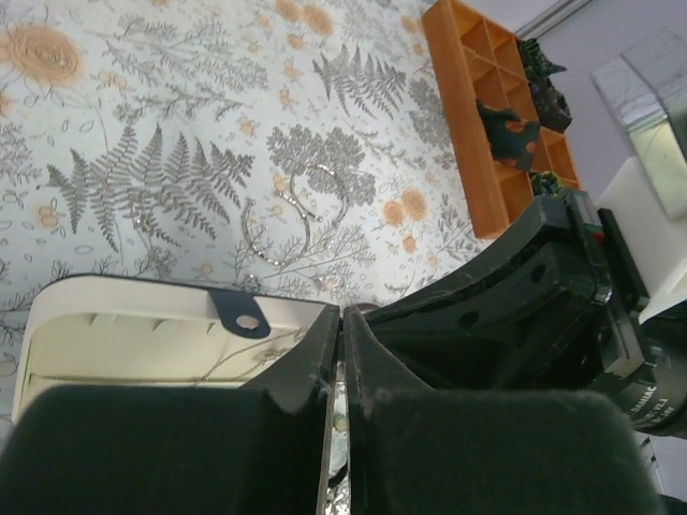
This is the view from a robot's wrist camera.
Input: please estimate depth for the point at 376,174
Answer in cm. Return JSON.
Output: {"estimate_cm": 46.8}
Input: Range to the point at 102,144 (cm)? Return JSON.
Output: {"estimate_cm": 30.1}
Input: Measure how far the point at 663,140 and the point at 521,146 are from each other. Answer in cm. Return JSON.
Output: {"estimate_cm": 47.1}
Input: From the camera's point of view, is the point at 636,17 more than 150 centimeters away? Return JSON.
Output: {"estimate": false}
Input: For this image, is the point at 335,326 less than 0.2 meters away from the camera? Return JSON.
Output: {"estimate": true}
